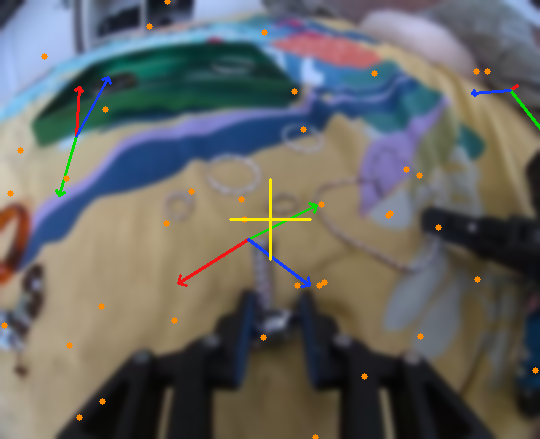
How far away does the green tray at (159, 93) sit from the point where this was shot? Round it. About 7 in
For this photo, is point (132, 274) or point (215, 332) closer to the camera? Point (215, 332)
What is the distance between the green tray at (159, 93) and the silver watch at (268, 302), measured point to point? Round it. About 8 in
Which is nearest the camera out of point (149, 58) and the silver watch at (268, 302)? The silver watch at (268, 302)
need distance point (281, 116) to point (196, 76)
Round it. About 6 in
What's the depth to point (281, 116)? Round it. About 9 in
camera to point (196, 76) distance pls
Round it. About 10 in
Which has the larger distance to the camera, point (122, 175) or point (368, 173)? Point (368, 173)
